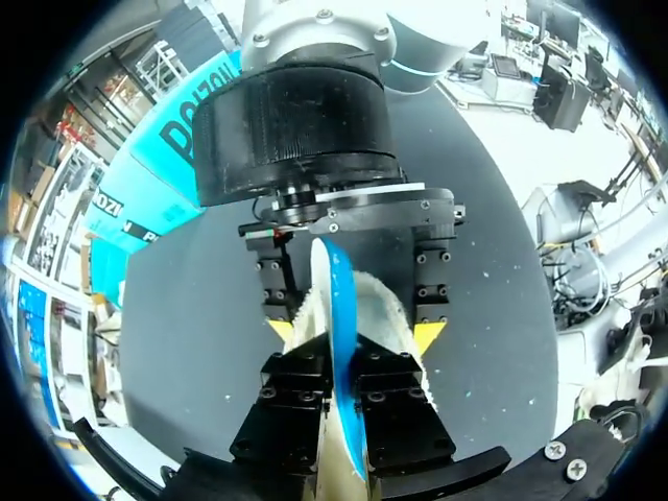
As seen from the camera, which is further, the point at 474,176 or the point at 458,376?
the point at 474,176

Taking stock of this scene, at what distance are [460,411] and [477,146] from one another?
0.885ft

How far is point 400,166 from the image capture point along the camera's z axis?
0.211 m

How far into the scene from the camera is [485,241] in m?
0.162

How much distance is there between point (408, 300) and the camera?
16.4cm

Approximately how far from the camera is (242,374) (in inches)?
6.90

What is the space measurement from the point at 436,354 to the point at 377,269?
8.4 centimetres

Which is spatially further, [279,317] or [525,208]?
[525,208]

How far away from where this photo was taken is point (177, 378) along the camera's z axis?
0.190 meters

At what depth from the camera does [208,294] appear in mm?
217

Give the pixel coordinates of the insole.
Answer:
(332, 303)

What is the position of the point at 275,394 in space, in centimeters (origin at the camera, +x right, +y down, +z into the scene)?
(-2.3, 4.9, 6.6)

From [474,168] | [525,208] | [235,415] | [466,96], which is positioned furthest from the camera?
[466,96]

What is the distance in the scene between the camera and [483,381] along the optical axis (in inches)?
4.92

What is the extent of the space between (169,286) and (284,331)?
224 mm

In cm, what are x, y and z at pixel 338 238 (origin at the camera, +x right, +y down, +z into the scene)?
(-0.1, -1.7, 19.8)

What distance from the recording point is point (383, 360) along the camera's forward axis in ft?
0.274

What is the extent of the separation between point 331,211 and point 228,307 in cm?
16.6
